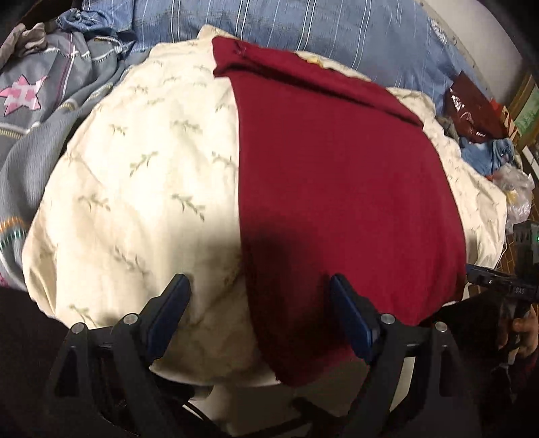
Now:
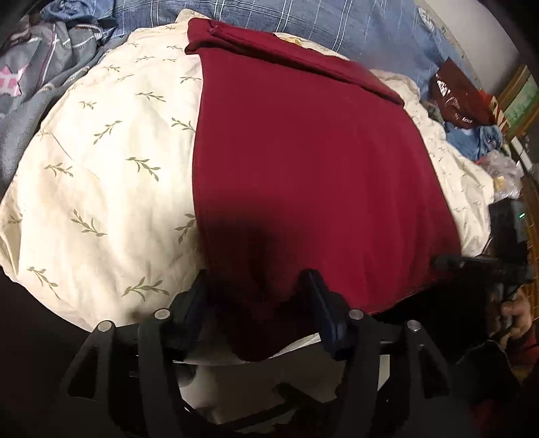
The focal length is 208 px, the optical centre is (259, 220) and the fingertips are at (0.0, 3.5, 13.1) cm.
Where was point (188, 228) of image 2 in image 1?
[234, 269]
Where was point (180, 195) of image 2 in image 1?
[227, 235]
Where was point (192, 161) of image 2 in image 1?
[238, 201]
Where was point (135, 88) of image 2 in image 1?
[169, 115]
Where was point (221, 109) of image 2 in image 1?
[260, 143]
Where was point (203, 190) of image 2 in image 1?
[250, 230]
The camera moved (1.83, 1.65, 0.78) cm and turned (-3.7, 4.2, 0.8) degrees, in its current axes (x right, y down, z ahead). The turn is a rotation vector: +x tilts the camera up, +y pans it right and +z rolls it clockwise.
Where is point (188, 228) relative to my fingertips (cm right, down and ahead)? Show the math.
Same point in image 1: (234, 269)
Lens distortion: too large to triangulate
Estimated depth ≈ 11.5 cm
Right of the camera ≈ -4.1 cm
Down from the camera ≈ 0.5 cm
Offset = (right, down, depth) - fingertips = (-4.1, 0.5, 11.5) - (0.0, 3.5, 13.1) = (-4.1, -3.0, -1.6) cm
Between the fingers? no
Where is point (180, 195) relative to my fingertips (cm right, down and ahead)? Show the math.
Same point in image 1: (227, 235)
Lens distortion: too large to triangulate
Estimated depth ≈ 11.7 cm
Right of the camera ≈ -4.7 cm
Down from the camera ≈ -1.5 cm
Offset = (right, down, depth) - fingertips = (-4.7, -1.5, 11.7) - (0.0, 3.5, 13.1) = (-4.7, -5.0, -1.4) cm
Between the fingers? no
